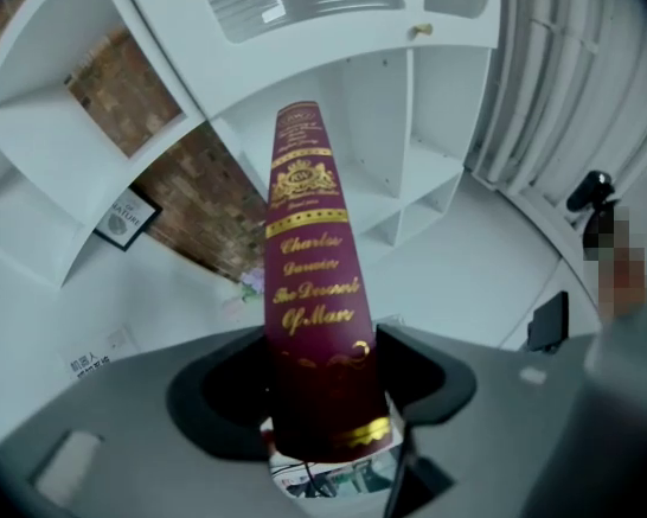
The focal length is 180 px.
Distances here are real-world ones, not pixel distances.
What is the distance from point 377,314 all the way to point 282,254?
0.985 meters

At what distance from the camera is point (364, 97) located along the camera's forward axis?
1.076ft

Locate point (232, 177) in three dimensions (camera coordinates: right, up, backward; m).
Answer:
(-0.298, 0.263, -0.507)

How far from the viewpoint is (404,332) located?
9.5 cm

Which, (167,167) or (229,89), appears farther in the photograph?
(167,167)

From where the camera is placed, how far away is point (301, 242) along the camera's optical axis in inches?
4.07

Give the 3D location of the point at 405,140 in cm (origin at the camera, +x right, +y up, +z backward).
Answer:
(18.4, 25.7, -32.2)

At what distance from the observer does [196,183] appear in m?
0.459

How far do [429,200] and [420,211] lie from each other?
0.262ft

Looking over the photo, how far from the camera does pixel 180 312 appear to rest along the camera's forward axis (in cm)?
53.7

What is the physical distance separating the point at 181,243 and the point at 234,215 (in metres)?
0.251

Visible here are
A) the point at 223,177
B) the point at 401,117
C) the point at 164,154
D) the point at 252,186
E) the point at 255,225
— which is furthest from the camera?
the point at 255,225

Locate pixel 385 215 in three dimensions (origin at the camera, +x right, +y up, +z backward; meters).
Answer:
(0.187, 0.129, -0.506)

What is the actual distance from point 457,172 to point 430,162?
0.110 meters

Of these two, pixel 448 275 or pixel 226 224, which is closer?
pixel 226 224

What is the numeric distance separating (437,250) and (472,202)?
1.815 ft

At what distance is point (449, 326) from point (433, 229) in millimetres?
622

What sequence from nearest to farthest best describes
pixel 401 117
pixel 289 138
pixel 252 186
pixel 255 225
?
pixel 289 138, pixel 401 117, pixel 252 186, pixel 255 225

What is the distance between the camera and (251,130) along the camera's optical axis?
0.371 meters

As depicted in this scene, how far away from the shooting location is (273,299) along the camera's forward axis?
0.334ft

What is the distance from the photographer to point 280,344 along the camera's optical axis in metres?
0.094

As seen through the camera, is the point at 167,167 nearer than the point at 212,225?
Yes

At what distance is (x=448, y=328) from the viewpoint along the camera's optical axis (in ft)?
2.830
